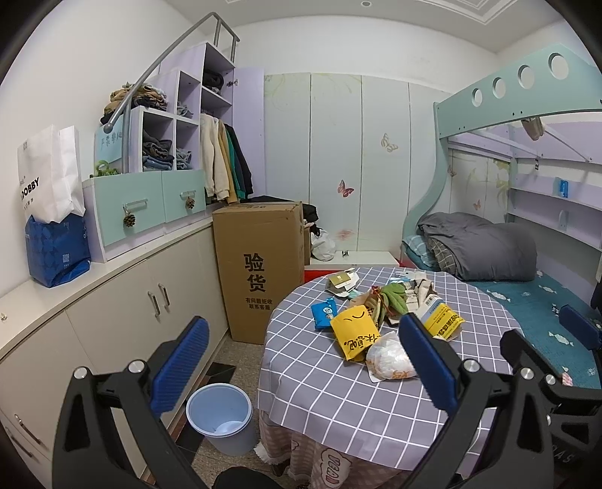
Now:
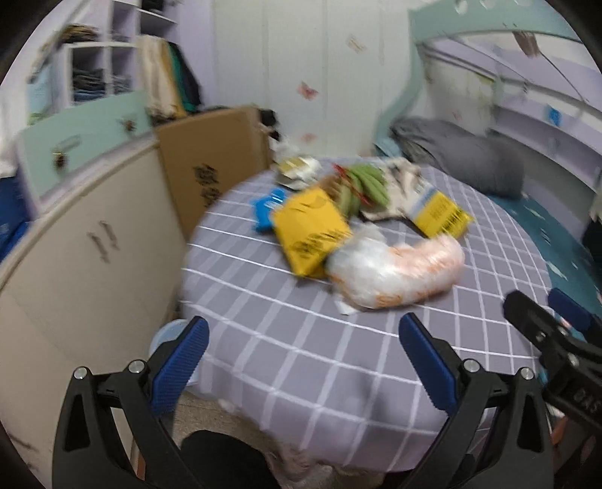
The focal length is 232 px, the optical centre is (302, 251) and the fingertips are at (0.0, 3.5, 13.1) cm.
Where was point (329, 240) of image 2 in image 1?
[367, 340]
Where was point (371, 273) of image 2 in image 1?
[390, 359]
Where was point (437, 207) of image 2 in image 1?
[439, 314]
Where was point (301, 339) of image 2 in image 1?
[347, 394]
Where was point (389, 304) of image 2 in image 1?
[400, 377]
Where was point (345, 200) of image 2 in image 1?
[377, 311]
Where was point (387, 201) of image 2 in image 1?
[405, 311]
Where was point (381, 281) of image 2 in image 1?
[396, 364]
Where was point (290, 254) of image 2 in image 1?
[341, 346]
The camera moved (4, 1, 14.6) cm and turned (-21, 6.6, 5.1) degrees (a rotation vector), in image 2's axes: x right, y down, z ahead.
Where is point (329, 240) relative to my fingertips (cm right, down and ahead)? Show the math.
Same point in image 1: (367, 340)
Lens distortion: too large to triangulate
Estimated depth ≈ 21.0 cm
Right of the camera = (x - centre x) · depth / focal length = (329 - 302) · 21.0 / 232 = 2.4 cm
Down from the camera = (y - centre y) · depth / focal length = (240 - 251) · 21.0 / 232 = -1.0 cm
Offset = (right, down, depth) - fingertips = (2.4, -1.0, 21.0) - (0.0, 3.5, 13.1) = (2.4, -4.5, 7.9) cm
Between the fingers? no
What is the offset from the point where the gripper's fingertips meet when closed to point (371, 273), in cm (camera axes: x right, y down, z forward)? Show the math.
Same point in image 1: (390, 359)
Lens distortion: too large to triangulate
Estimated depth ≈ 18.6 cm
Right of the camera ≈ 5.7 cm
Down from the camera ≈ 1.8 cm
Offset = (right, down, depth) - fingertips = (5.7, 1.8, 18.6) - (0.0, 3.5, 13.1) = (5.7, -1.7, 5.5) cm
Between the fingers? no
